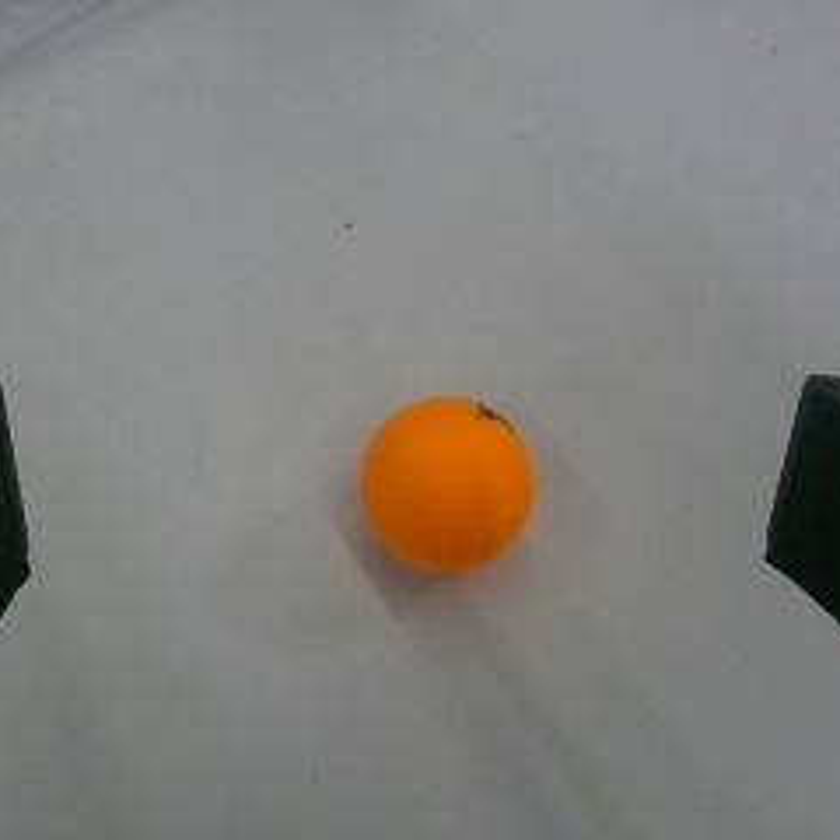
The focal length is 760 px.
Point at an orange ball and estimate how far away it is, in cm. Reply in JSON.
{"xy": [449, 463], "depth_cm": 16.4}
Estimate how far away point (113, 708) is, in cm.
17.9
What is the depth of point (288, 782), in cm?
17.0
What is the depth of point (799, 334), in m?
0.214
